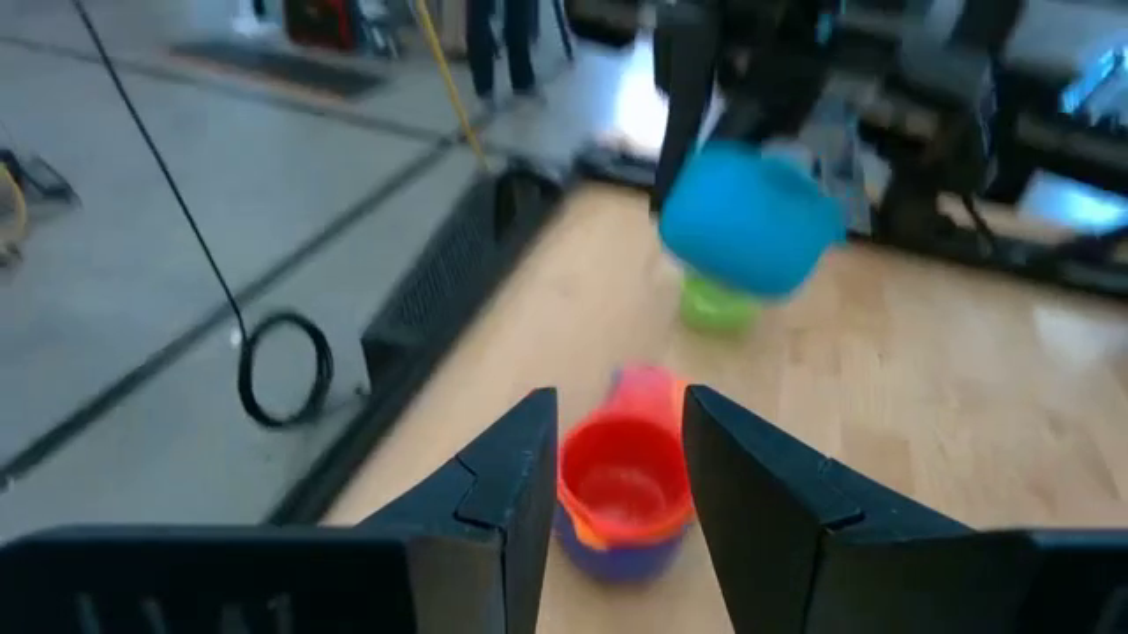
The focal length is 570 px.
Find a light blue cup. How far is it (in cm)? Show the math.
Position in the image: (749, 226)
Opposite edges: (677, 179), (819, 258)
Apparent span = √((819 − 677)² + (258 − 179)²) = 162 px
True span ≈ 6.3 cm
Depth = focal length × true span / apparent span = 570 × 6.3 / 162 = 22.2 cm
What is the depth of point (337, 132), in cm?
273.3
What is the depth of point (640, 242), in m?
0.598
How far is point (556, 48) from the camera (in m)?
3.943
